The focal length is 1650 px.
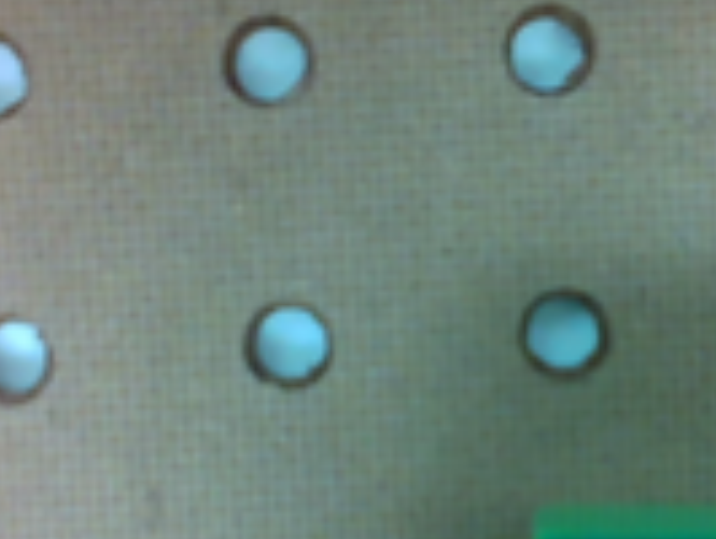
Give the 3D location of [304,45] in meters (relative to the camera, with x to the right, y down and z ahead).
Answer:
(-0.005, -0.019, 0.146)

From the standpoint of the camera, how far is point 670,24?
0.466 feet

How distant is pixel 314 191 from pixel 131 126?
0.055 feet

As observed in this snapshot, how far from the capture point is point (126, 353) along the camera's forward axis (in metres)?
0.147

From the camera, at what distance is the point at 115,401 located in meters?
0.147

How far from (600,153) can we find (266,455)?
39 millimetres

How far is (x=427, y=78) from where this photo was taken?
0.144 metres

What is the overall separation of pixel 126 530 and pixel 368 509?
0.070 ft

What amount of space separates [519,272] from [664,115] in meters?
0.018

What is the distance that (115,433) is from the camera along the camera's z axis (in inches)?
5.79

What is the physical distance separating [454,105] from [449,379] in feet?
0.078

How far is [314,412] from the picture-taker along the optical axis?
0.477 ft

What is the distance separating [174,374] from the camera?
0.480 feet

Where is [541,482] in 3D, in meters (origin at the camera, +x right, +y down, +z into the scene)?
(0.016, 0.019, 0.144)

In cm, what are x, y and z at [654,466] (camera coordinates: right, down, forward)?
(2.6, 1.7, 14.3)

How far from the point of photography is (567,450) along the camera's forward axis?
14.3 centimetres

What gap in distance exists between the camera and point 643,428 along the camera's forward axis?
143 mm
